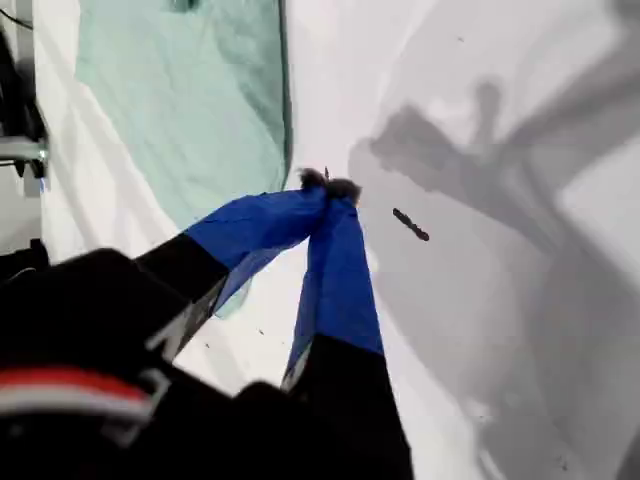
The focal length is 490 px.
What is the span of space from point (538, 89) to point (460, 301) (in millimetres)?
57

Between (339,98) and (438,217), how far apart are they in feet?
0.159

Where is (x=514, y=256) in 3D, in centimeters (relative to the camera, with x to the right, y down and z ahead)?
(4.7, 0.4, 11.7)

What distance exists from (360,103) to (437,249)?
48mm

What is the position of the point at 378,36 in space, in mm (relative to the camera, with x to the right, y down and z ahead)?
(17, -55, 133)

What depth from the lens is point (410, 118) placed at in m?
0.130

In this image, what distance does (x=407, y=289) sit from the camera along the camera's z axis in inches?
5.81

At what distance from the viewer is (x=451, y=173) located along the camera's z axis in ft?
0.408

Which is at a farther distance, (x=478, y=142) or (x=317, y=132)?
(x=317, y=132)

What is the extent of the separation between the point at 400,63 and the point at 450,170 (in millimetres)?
31

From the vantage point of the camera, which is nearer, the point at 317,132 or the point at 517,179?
the point at 517,179

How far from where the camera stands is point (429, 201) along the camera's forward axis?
132 mm

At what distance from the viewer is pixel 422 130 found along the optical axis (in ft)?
0.420

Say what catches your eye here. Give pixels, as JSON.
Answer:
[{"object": "shirt", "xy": [190, 100]}]

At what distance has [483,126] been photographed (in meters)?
0.114

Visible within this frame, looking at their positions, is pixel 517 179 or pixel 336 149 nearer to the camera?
pixel 517 179

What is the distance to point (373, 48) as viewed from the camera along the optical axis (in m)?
0.135

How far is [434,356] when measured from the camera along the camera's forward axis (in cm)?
14.6
